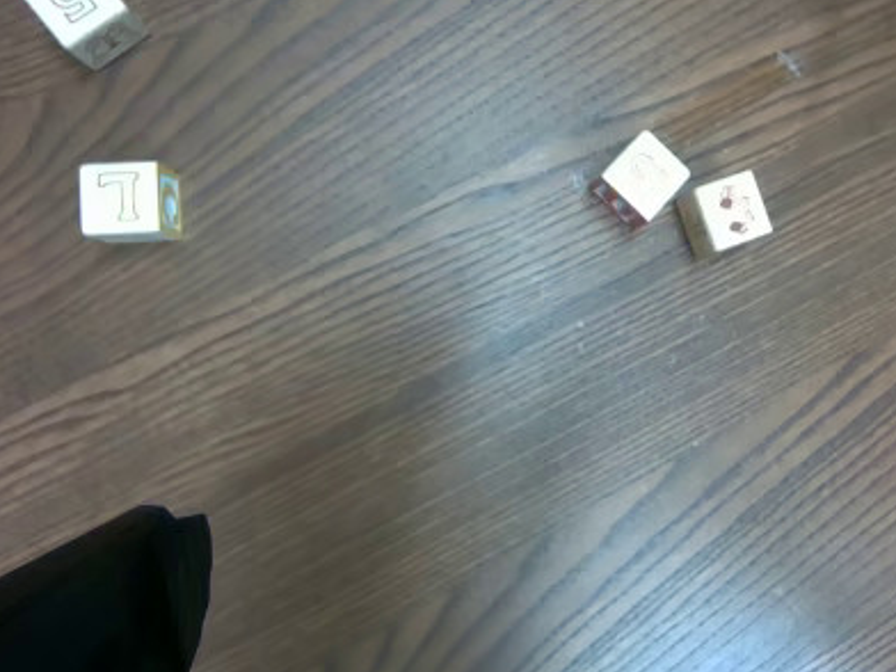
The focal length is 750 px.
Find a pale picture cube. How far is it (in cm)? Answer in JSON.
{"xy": [129, 193], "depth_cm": 30.1}
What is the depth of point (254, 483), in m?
0.331
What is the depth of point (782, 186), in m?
0.373
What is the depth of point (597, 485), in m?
0.352
